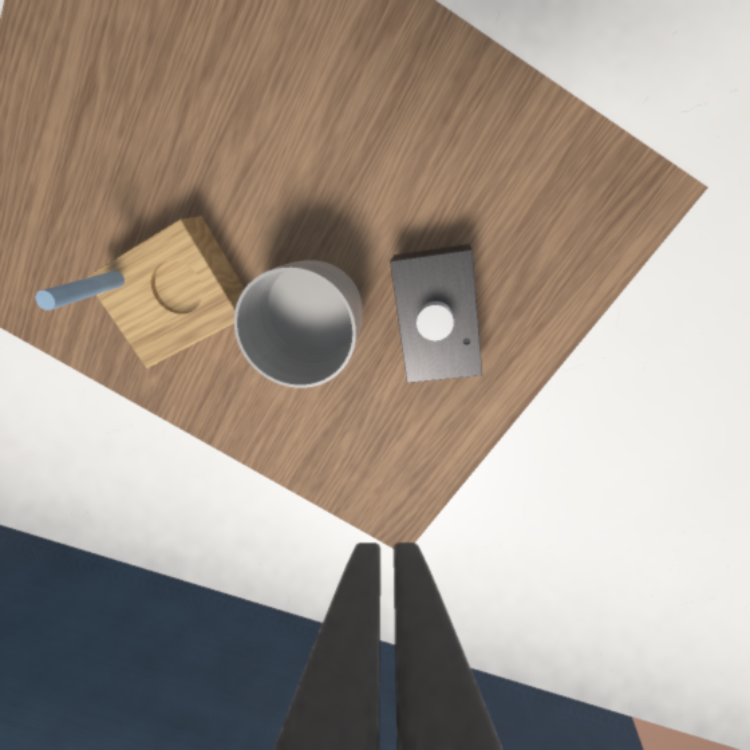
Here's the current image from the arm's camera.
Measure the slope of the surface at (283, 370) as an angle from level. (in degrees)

88°

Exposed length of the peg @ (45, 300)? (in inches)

2.5 inches

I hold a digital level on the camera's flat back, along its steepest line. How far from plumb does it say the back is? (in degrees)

67°

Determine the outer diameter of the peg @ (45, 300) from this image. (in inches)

0.4 inches

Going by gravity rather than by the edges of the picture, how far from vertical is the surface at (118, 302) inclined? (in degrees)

90°

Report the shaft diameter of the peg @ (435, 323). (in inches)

0.9 inches

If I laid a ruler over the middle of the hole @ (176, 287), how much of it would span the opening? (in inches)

1.4 inches

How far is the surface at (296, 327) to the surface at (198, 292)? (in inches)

2.6 inches

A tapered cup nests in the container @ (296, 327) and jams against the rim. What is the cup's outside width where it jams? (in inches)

2.8 inches

